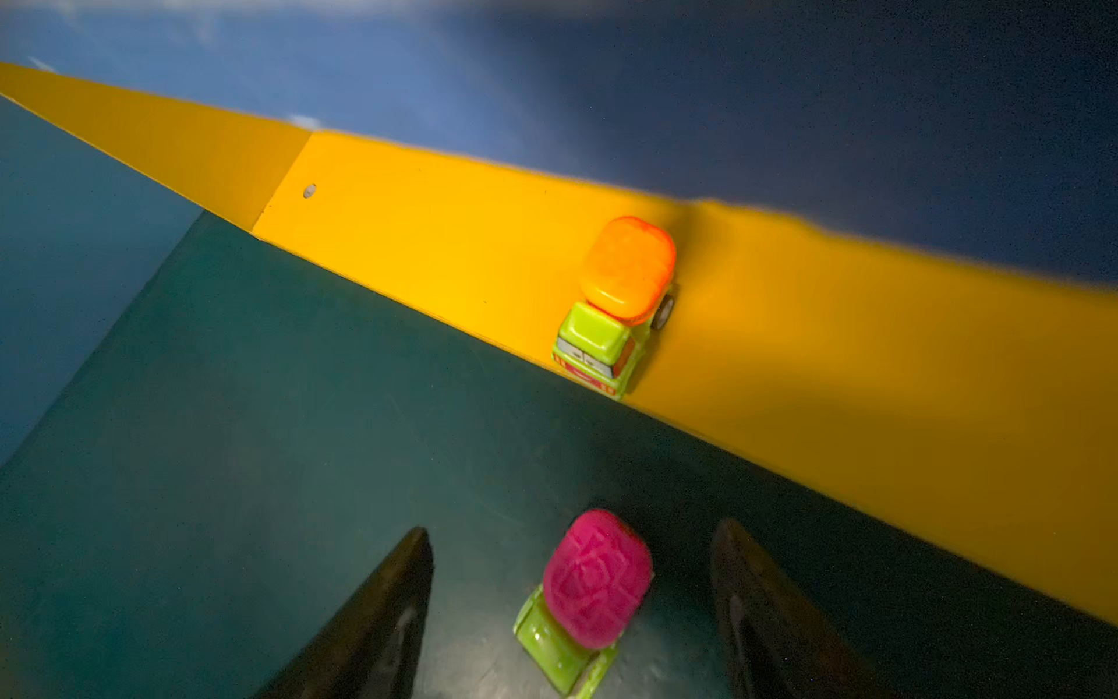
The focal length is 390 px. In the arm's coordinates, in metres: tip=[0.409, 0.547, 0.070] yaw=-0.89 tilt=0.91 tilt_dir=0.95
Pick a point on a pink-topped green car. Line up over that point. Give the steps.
Pink-topped green car: at (595, 578)
Spot straight below the gripper: (579, 547)
Offset right in the picture ≈ 0.005 m
Offset up in the picture ≈ -0.007 m
Picture right, in the arm's axes = (cos(yaw), sin(yaw)) = (cos(-0.89), sin(-0.89)) = (0.629, -0.777)
Picture up, in the arm's axes = (-sin(yaw), cos(yaw)) = (0.777, 0.629)
Move = offset right × picture right + offset up × picture up = 0.005 × (0.629, -0.777) + (-0.007) × (0.777, 0.629) = (-0.002, -0.008) m
Goal = tip + move = (0.409, 0.547) + (-0.002, -0.008) = (0.407, 0.539) m
Distance to move = √((-0.002)² + (-0.008)²) = 0.008 m
Lined up before moving (within 0.02 m)? 0.008 < 0.02, so yes
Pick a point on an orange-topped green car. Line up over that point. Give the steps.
Orange-topped green car: at (627, 272)
Spot straight below the gripper: (579, 547)
Offset right in the picture ≈ 0.019 m
Offset up in the picture ≈ 0.072 m
Picture right, in the arm's axes = (cos(yaw), sin(yaw)) = (cos(-0.89), sin(-0.89)) = (0.629, -0.777)
Picture up, in the arm's axes = (-sin(yaw), cos(yaw)) = (0.777, 0.629)
Move = offset right × picture right + offset up × picture up = 0.019 × (0.629, -0.777) + 0.072 × (0.777, 0.629) = (0.068, 0.031) m
Goal = tip + move = (0.409, 0.547) + (0.068, 0.031) = (0.477, 0.578) m
Distance to move = √(0.068² + 0.031²) = 0.075 m
Lined up before moving (within 0.02 m)? 0.075 ≥ 0.02, so no
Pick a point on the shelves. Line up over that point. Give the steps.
Shelves: at (423, 243)
Spot straight below the gripper: (579, 547)
Offset right in the picture ≈ -0.086 m
Offset up in the picture ≈ 0.124 m
Picture right, in the arm's axes = (cos(yaw), sin(yaw)) = (cos(-0.89), sin(-0.89)) = (0.629, -0.777)
Picture up, in the arm's axes = (-sin(yaw), cos(yaw)) = (0.777, 0.629)
Move = offset right × picture right + offset up × picture up = -0.086 × (0.629, -0.777) + 0.124 × (0.777, 0.629) = (0.042, 0.145) m
Goal = tip + move = (0.409, 0.547) + (0.042, 0.145) = (0.451, 0.692) m
Distance to move = √(0.042² + 0.145²) = 0.151 m
Lined up before moving (within 0.02 m)? 0.151 ≥ 0.02, so no
